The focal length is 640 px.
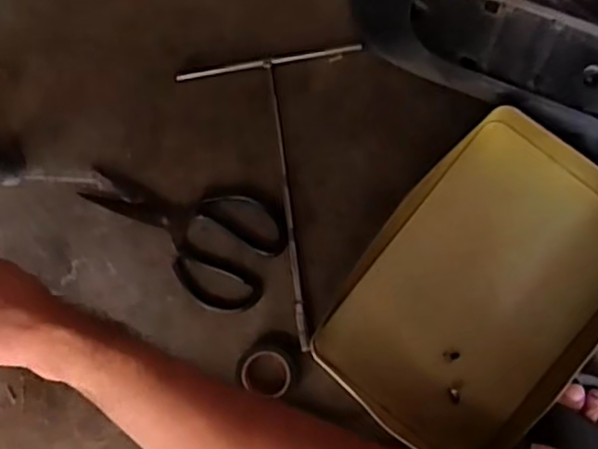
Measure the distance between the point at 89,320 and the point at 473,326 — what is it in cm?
39.7

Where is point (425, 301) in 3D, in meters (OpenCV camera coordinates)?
(0.131, 0.080, 0.655)

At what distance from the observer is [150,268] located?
2.280 feet

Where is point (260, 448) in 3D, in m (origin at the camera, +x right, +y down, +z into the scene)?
(-0.020, 0.122, 0.339)

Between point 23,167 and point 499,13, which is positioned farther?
point 23,167

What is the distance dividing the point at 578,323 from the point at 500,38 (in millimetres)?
295

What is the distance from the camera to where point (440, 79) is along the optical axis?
65.6cm

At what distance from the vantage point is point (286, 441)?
340 millimetres

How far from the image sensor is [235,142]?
69.5 cm

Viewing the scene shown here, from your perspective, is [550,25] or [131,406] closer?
[131,406]

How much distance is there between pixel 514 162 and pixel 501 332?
175mm

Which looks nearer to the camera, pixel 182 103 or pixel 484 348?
pixel 484 348

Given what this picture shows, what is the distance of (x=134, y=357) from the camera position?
0.37 meters

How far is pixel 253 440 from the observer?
0.34m

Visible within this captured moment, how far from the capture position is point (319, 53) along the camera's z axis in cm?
70.0

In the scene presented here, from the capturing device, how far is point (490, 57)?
0.65 m

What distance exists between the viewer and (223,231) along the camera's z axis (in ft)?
2.24

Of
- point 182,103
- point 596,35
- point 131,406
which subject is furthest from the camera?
point 182,103

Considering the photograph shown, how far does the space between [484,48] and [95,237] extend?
1.473 ft

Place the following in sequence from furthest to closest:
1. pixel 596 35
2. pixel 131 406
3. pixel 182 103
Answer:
pixel 182 103
pixel 596 35
pixel 131 406

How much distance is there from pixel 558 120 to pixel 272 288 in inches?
12.98

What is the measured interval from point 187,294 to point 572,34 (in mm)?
468

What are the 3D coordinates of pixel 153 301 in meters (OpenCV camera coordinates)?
(-0.156, 0.084, 0.695)
